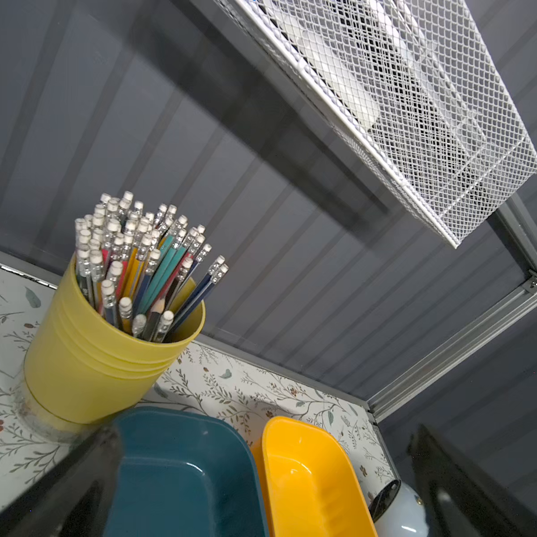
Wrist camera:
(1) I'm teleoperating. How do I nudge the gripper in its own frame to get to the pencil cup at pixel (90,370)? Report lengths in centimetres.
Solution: 12.7 cm left; 7.4 cm down; 10.3 cm forward
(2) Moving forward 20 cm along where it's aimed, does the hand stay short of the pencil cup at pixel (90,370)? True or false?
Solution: false
